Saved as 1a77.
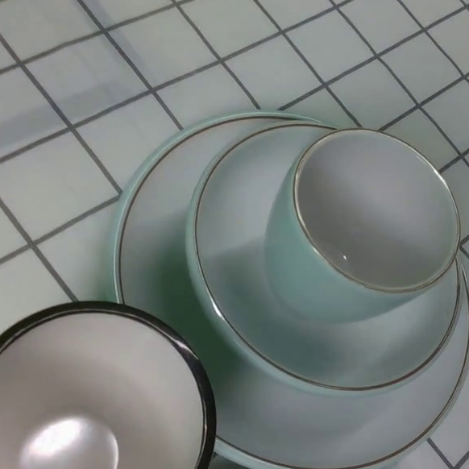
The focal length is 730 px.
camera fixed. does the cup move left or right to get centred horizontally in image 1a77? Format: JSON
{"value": "left"}
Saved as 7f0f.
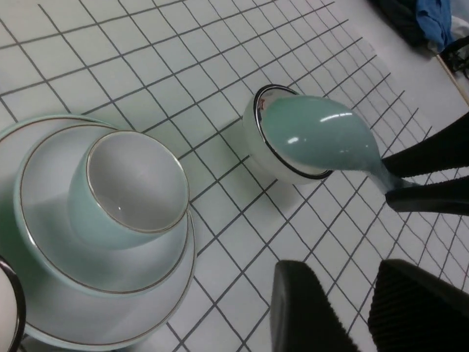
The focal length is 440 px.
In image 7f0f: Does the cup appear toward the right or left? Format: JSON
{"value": "left"}
